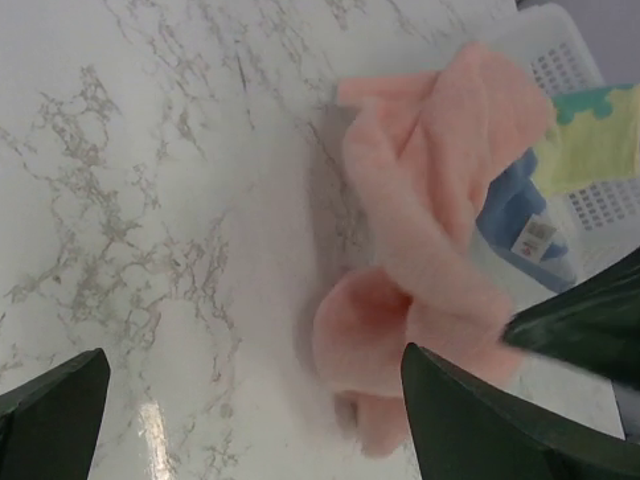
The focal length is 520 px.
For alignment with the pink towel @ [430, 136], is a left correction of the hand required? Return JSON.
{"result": false}
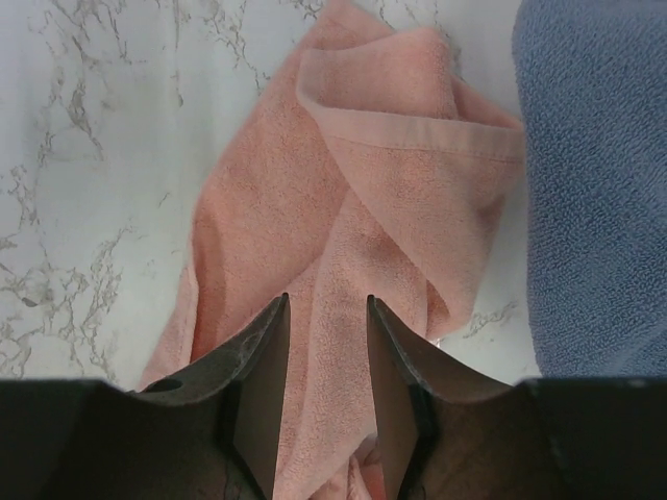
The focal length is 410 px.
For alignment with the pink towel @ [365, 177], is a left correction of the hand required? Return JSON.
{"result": false}
